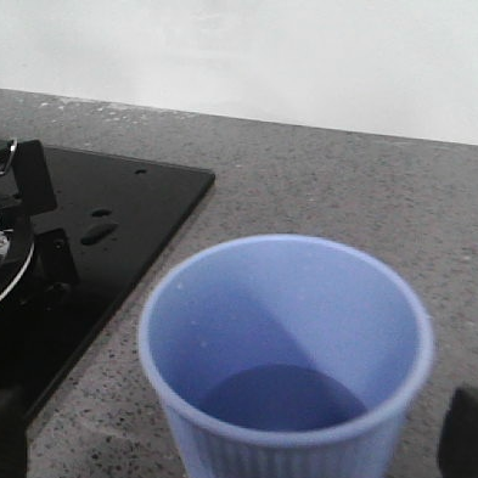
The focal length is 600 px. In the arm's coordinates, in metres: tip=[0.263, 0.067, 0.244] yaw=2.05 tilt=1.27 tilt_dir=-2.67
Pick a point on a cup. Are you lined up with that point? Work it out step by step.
Cup: at (286, 398)
Spot straight below the gripper: below the picture
Gap right in the picture ≈ 0.015 m
Gap up in the picture ≈ 0.075 m
Picture right, in the arm's axes = (cos(yaw), sin(yaw)) = (cos(2.05), sin(2.05)) = (-0.461, 0.887)
Picture up, in the arm's axes = (-sin(yaw), cos(yaw)) = (-0.887, -0.461)
Move = gap right × picture right + gap up × picture up = 0.015 × (-0.461, 0.887) + 0.075 × (-0.887, -0.461) = (-0.073, -0.021) m
Goal = tip + move = (0.263, 0.067) + (-0.073, -0.021) = (0.190, 0.046) m
Distance to move = √((-0.073)² + (-0.021)²) = 0.076 m
Lined up (within 0.02 m)? 0.076 ≥ 0.02, so no
